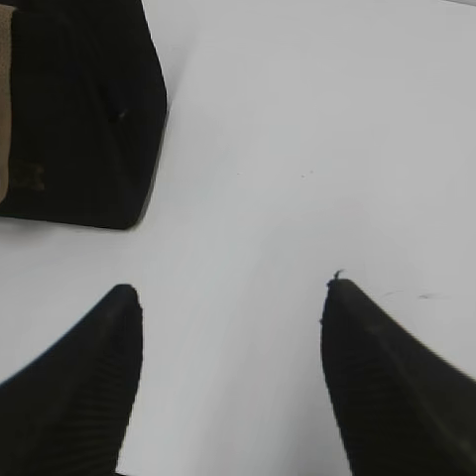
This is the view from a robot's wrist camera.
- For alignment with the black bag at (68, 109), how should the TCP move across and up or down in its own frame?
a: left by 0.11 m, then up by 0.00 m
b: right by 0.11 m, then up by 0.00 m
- a
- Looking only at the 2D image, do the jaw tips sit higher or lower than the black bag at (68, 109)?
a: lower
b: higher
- a
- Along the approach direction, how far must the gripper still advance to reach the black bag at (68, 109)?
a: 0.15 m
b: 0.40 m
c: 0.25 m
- c
